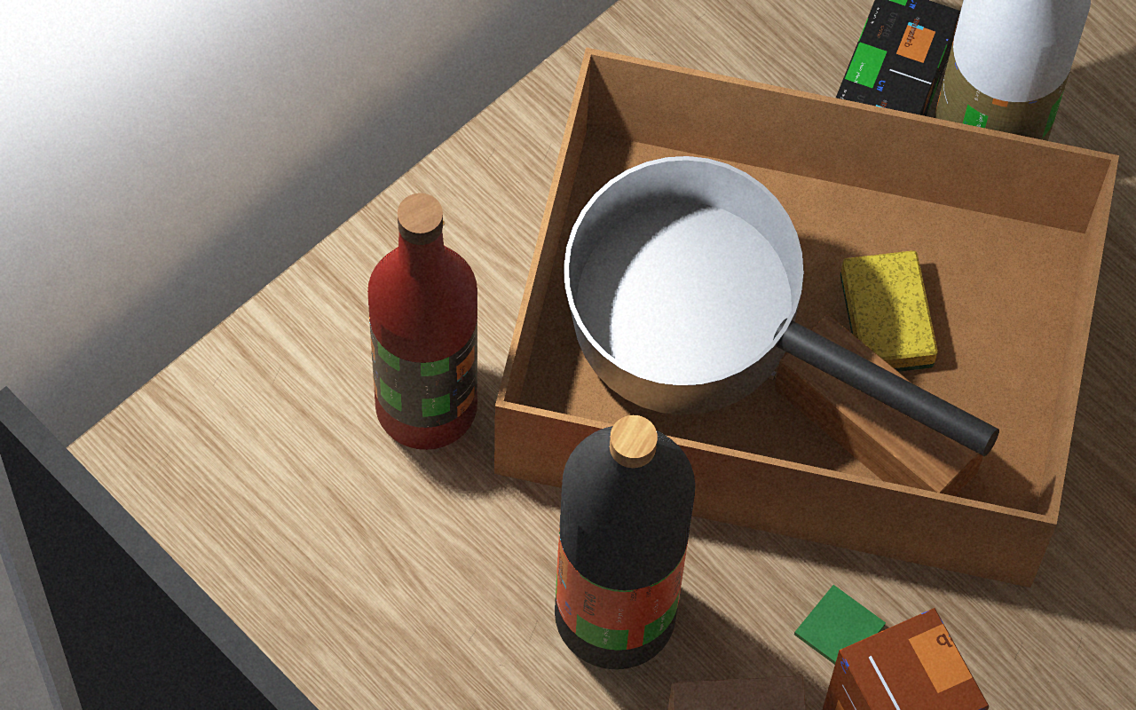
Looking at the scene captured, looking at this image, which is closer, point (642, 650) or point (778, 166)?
point (642, 650)

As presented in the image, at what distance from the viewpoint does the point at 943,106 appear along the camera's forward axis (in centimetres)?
248.5

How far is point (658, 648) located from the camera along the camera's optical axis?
7.796ft

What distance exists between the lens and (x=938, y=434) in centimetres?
240.5

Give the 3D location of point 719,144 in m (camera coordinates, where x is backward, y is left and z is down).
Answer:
(-2.537, -0.116, -0.161)

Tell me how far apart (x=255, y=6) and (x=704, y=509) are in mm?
490

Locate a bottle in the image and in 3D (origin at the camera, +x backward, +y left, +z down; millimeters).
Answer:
[423, 333], at (-2278, 99, -15)

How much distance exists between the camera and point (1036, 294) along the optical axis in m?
2.514

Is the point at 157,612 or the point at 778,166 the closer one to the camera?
the point at 157,612

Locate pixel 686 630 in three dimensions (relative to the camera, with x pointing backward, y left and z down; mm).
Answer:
(-2394, -85, 199)

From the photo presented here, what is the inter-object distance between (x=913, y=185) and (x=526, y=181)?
0.296 metres

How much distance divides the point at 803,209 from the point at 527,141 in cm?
21.9

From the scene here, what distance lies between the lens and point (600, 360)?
2376 mm

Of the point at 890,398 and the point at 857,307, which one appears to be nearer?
the point at 890,398

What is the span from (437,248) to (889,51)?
1.561ft

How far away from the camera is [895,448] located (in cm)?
239.9

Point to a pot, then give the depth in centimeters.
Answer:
(710, 297), 244.9 centimeters

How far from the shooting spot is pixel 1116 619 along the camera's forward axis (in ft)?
7.892

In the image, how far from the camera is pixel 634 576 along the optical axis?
2.218 metres
